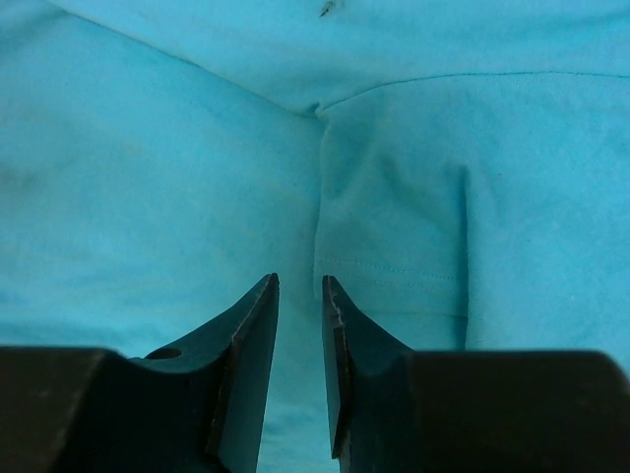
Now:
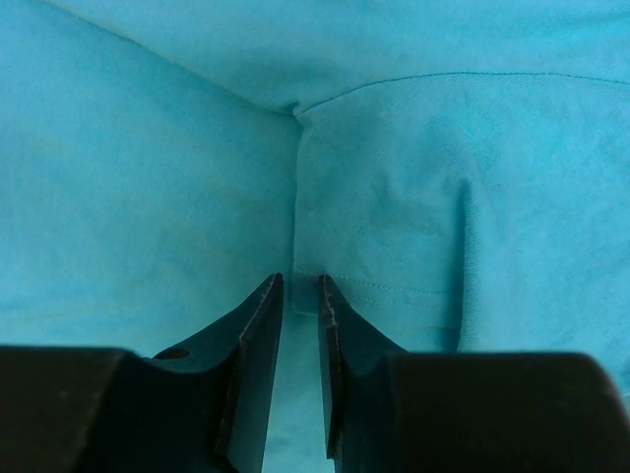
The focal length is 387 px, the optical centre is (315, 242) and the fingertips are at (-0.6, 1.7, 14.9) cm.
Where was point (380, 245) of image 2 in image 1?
[392, 230]
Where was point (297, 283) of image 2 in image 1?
[317, 269]
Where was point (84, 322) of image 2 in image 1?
[148, 295]
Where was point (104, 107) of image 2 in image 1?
[172, 117]
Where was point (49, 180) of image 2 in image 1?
[129, 176]
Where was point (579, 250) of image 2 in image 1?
[596, 243]
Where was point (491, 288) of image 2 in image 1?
[497, 273]
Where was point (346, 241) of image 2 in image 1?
[361, 227]
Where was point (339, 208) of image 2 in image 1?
[355, 196]
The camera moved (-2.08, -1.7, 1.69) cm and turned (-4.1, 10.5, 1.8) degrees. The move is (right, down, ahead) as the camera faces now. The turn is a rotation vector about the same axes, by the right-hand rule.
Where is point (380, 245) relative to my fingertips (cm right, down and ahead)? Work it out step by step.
Same point in image 1: (392, 230)
Lens distortion: small
Without the rotation = (392, 230) rotated by (4.1, -10.5, -1.8) degrees = (319, 201)
Parallax in x = 319 - 380 = -61 px
Pixels from centre = 319 - 315 = 4 px
Depth = (focal length * move right - pixels from centre * move ahead) / parallax = (387 * (-2.08) - 4 * 1.69) / (-61) = (-804.96 - 6.76) / (-61) = -811.72 / (-61) = 13.3 cm
Right of the camera = (x - centre x) * depth / focal length = (380 - 315) * 13.3 / 387 = 2.2 cm
Down from the camera = (y - centre y) * depth / focal length = (245 - 242) * 13.3 / 387 = 0.1 cm
From the fingertips = (right, down, depth) - fingertips = (2.2, 0.1, 13.3) - (-0.6, 1.7, 14.9) = (2.8, -1.6, -1.6) cm
Would closing now pinch that exact spot? no
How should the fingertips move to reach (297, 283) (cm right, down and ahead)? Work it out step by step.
Same point in image 1: (317, 269)
Lens distortion: small
Without the rotation = (317, 269) rotated by (4.1, -10.5, -1.8) degrees = (246, 242)
Parallax in x = 246 - 297 = -51 px
Pixels from centre = 246 - 315 = -69 px
Depth = (focal length * move right - pixels from centre * move ahead) / parallax = (387 * (-2.08) - (-69) * 1.69) / (-51) = (-804.96 - (-116.61)) / (-51) = -688.35 / (-51) = 13.5 cm
Right of the camera = (x - centre x) * depth / focal length = (297 - 315) * 13.5 / 387 = -0.6 cm
Down from the camera = (y - centre y) * depth / focal length = (283 - 242) * 13.5 / 387 = 1.4 cm
From the fingertips = (right, down, depth) - fingertips = (-0.6, 1.4, 13.5) - (-0.6, 1.7, 14.9) = (0.0, -0.3, -1.4) cm
Would closing now pinch that exact spot? maybe
